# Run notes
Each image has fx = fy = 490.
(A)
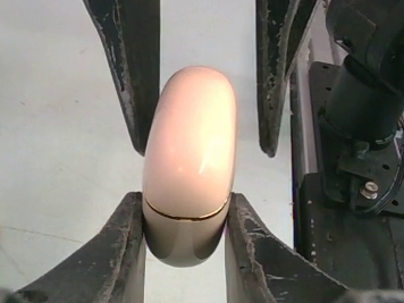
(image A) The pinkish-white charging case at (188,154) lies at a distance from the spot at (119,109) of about 31.6 cm.
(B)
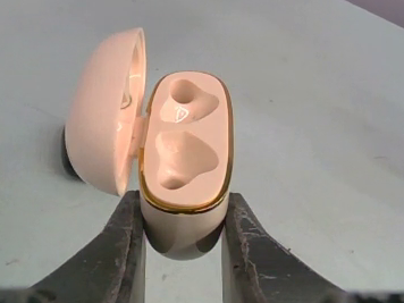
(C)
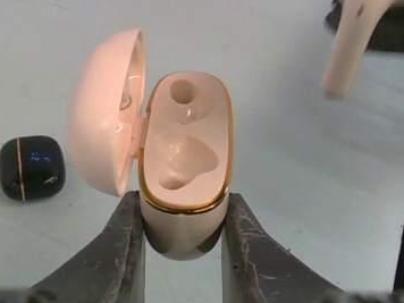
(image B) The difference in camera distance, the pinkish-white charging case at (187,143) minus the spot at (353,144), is -32.1 cm.
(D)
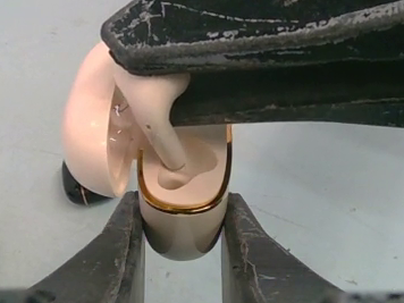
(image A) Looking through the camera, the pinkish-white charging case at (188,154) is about 11.4 cm away.
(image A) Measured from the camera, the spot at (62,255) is 30.6 cm away.
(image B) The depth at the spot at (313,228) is 35.8 cm.
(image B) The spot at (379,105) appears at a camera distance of 49.5 cm.
